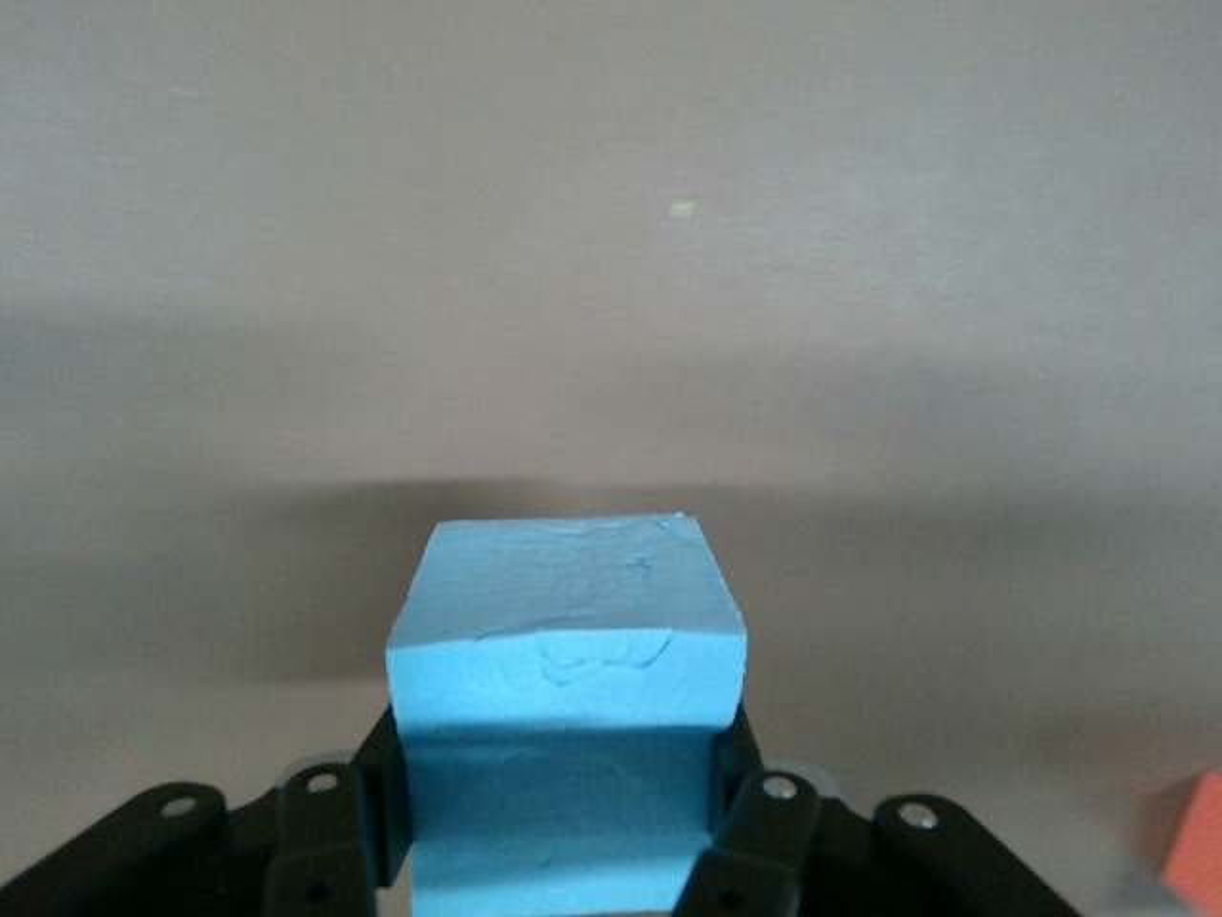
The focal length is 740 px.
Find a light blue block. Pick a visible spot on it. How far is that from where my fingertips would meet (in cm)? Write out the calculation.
Where the fingertips would meet: pixel (570, 746), depth ≈ 16.4 cm
Light blue block: pixel (566, 658), depth ≈ 12.9 cm
Ahead = object depth − fingertip depth = 12.9 − 16.4 = -3.5 cm
Right of the fingertips ≈ 0.1 cm
Down from the fingertips ≈ -2.9 cm
Distance = √(ahead² + right² + down²) = √((-3.5)² + 0.1² + (-2.9)²) = 4.5 cm
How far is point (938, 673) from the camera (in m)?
0.298
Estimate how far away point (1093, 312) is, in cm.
27.7
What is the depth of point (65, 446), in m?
0.224
